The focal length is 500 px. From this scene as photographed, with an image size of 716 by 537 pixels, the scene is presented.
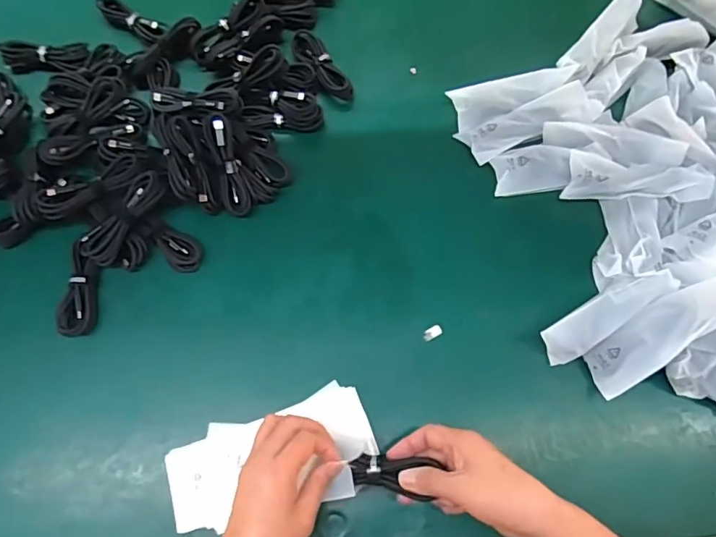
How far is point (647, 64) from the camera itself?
63.5 centimetres

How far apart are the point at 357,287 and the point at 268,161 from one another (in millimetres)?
178

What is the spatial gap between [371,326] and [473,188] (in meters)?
0.202

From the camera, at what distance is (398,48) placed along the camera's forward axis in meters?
0.667

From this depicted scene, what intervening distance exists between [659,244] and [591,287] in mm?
79

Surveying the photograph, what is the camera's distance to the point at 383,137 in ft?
2.058

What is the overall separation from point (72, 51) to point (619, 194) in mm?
695

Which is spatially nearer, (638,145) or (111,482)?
(111,482)

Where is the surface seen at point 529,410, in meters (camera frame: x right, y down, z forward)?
(0.176, 0.146, 0.517)

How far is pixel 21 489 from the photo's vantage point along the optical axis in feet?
1.583

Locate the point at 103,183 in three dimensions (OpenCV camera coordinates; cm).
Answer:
(-27.6, -9.2, 54.5)

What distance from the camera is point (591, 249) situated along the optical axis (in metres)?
0.570

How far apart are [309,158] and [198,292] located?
0.698 feet

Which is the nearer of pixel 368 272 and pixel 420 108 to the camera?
pixel 368 272

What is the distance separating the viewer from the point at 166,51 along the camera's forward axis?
0.633 meters

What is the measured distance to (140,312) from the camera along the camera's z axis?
0.543m

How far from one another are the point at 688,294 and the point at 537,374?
0.525 ft

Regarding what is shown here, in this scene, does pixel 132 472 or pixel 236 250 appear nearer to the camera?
pixel 132 472

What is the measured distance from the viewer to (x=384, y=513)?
478 millimetres

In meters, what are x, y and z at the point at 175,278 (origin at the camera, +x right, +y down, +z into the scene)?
(-0.201, 0.012, 0.552)

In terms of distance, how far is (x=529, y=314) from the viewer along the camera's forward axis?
55.3 cm
